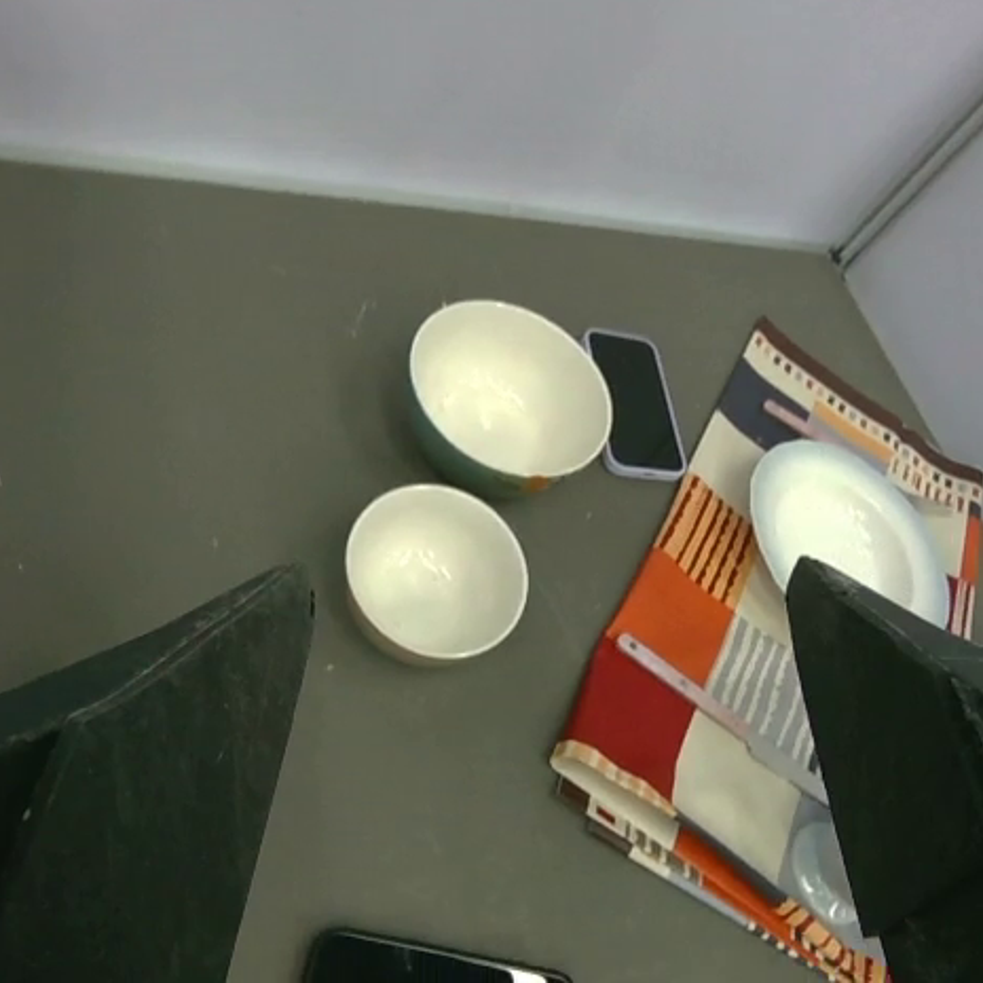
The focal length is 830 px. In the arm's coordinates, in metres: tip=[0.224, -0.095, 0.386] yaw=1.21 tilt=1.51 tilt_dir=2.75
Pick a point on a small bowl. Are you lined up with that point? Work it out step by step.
Small bowl: at (436, 571)
Spot straight below the gripper: (266, 899)
Error right in the image ≈ 0.071 m
Error up in the image ≈ 0.203 m
Image right, in the arm's axes = (cos(yaw), sin(yaw)) = (cos(1.21), sin(1.21)) = (0.353, 0.936)
Image up, in the arm's axes = (-sin(yaw), cos(yaw)) = (-0.936, 0.353)
Move = error right * image right + error up * image up = 0.071 * (0.353, 0.936) + 0.203 * (-0.936, 0.353) = (-0.165, 0.138) m
New position = tip + move = (0.224, -0.095) + (-0.165, 0.138) = (0.059, 0.043) m
Distance to move = sqrt((-0.165)^2 + 0.138^2) = 0.215 m
Lined up (within 0.02 m)? 0.215 >= 0.02, so no
